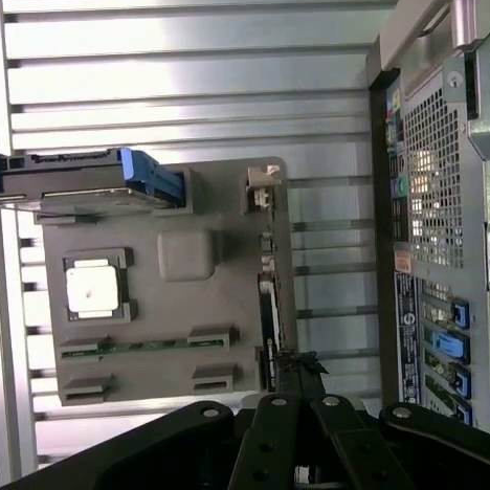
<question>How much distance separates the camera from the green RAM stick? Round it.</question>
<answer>Approximately 0.35 m.</answer>
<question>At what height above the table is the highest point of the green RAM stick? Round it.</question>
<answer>Approximately 0.03 m.</answer>
